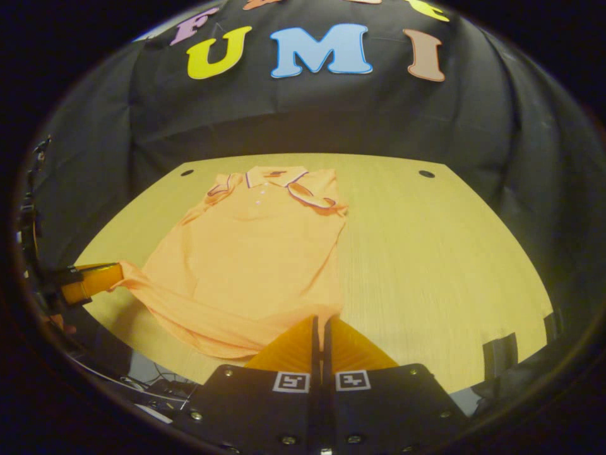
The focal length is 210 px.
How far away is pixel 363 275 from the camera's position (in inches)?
10.38

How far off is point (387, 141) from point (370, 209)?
41.5 cm

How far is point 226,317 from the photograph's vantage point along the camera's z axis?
0.215 metres

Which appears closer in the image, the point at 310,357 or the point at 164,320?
the point at 310,357

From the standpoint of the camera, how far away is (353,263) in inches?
11.17

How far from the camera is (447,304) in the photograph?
203 millimetres

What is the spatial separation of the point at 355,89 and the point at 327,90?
91 millimetres

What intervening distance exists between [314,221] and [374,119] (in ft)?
1.683

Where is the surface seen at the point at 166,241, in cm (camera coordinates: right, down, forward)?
(-27.1, 2.9, 33.0)

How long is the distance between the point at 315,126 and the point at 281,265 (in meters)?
0.582

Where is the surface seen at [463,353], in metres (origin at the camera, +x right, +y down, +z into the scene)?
(0.194, 0.177, 0.137)

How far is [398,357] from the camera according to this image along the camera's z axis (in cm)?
16.1

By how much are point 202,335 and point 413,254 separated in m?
0.332

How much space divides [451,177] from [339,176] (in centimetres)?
38.7

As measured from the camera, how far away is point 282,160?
65.9 centimetres

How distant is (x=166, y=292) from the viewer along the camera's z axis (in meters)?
0.239

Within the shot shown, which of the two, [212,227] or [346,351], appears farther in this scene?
[212,227]

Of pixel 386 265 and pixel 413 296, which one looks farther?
pixel 386 265

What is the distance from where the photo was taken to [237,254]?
0.307m

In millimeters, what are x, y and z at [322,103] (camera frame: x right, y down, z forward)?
(57, -480, 565)

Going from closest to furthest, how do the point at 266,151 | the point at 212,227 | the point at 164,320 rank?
the point at 164,320, the point at 212,227, the point at 266,151

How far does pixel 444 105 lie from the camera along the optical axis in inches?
17.83

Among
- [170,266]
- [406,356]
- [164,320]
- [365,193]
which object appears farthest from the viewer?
[365,193]
